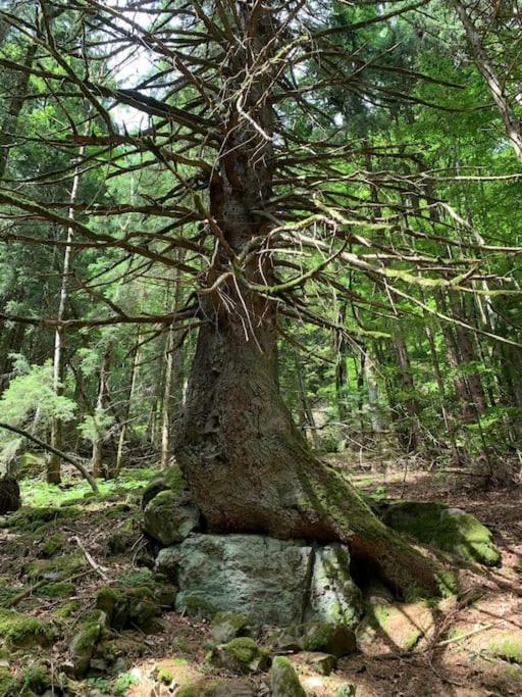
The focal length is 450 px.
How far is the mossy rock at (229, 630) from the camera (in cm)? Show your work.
Endpoints: (210, 627), (249, 627)
True span ≈ 34.9 cm
Apparent span = 249 − 210 = 39 px
Depth = focal length × true span ÷ apparent span = 450 × 34.9 ÷ 39 = 402.7 cm
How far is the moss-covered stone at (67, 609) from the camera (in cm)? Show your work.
Endpoints: (55, 617), (80, 603)
True span ≈ 24.8 cm
Apparent span = √((80 − 55)² + (617 − 603)²) = 29 px
Depth = focal length × true span ÷ apparent span = 450 × 24.8 ÷ 29 = 384.8 cm
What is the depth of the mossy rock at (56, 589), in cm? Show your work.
Endpoints: (36, 591), (76, 591)
True span ≈ 37.8 cm
Apparent span = 76 − 36 = 40 px
Depth = focal length × true span ÷ apparent span = 450 × 37.8 ÷ 40 = 425.2 cm
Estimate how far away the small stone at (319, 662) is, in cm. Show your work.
Endpoints: (301, 657), (336, 662)
True span ≈ 28.1 cm
Apparent span = √((336 − 301)² + (662 − 657)²) = 35 px
Depth = focal length × true span ÷ apparent span = 450 × 28.1 ÷ 35 = 361.3 cm
